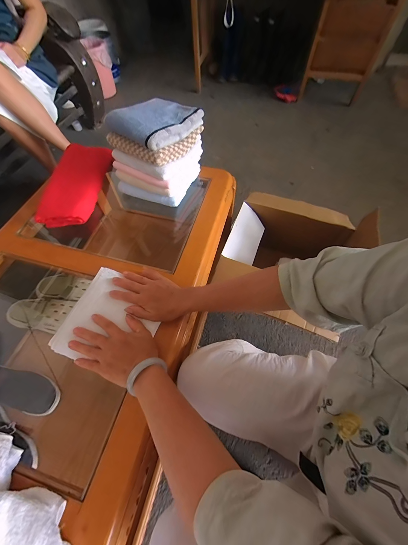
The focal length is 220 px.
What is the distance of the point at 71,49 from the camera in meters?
1.173

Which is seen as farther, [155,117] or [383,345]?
[155,117]

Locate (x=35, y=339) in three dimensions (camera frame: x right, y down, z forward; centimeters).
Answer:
(-55.5, 22.0, 72.0)

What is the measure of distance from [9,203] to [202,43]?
180.2 centimetres

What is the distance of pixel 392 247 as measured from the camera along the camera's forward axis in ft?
0.837

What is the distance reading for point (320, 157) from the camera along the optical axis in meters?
1.207

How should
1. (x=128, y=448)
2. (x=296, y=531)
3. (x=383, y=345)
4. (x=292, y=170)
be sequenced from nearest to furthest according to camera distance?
(x=296, y=531) < (x=383, y=345) < (x=128, y=448) < (x=292, y=170)

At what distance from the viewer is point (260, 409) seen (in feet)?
1.248

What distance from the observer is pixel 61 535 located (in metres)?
0.303

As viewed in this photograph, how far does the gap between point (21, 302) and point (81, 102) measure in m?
1.339

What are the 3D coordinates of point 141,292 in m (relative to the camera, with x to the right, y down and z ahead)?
(-0.128, 0.041, 0.448)

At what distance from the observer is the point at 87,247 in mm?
1037

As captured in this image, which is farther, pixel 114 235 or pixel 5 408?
pixel 114 235

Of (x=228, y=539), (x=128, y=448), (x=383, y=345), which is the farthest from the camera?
(x=128, y=448)

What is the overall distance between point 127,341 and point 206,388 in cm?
16.8

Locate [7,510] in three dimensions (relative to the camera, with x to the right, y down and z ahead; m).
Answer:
(-0.267, 0.322, 0.297)

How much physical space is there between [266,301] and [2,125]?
45.70 inches

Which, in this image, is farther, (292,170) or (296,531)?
(292,170)

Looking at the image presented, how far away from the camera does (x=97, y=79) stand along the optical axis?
4.471 ft

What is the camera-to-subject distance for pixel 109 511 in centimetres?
33.1

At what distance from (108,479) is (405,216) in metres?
1.795

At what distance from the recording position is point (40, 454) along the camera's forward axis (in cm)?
58.3

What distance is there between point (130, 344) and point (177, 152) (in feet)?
1.511
